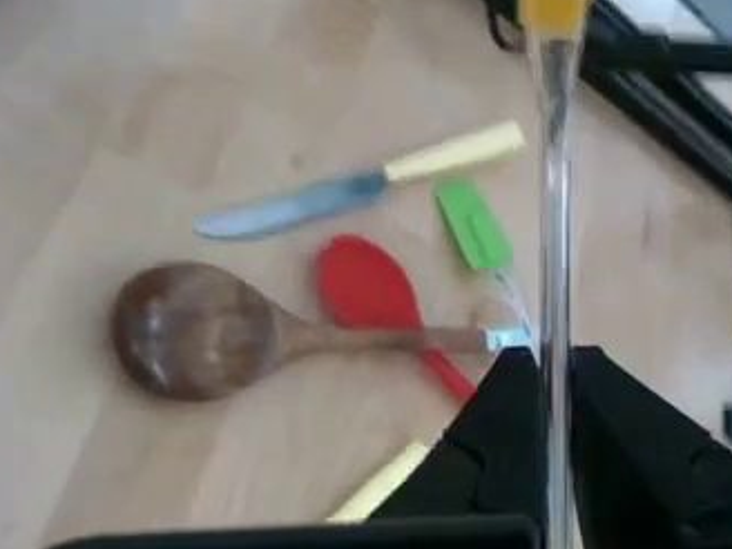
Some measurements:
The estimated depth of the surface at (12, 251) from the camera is 30.2 cm.
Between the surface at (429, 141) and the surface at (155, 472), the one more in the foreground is the surface at (155, 472).
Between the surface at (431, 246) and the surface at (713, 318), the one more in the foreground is the surface at (431, 246).
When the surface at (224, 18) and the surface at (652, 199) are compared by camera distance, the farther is the surface at (652, 199).
